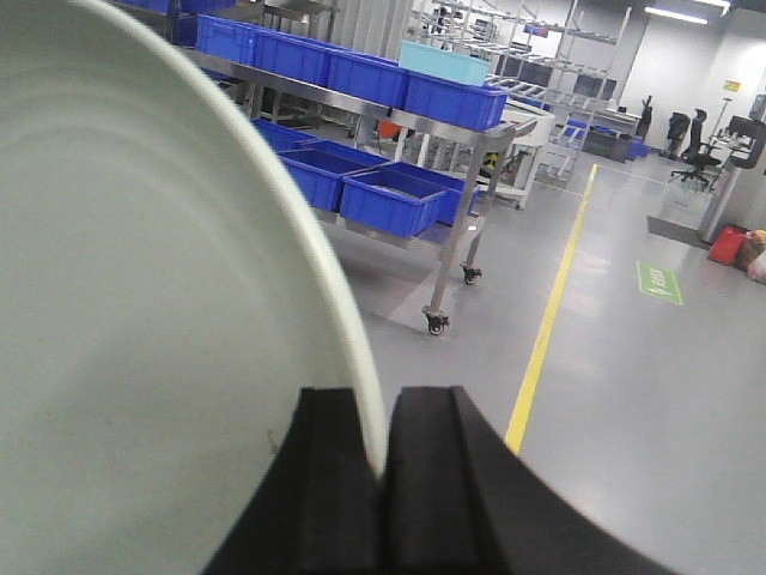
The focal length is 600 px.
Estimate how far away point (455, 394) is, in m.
0.110
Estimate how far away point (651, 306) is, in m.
3.273
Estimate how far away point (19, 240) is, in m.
0.157
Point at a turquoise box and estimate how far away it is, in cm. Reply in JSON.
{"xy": [443, 60], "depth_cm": 210.6}
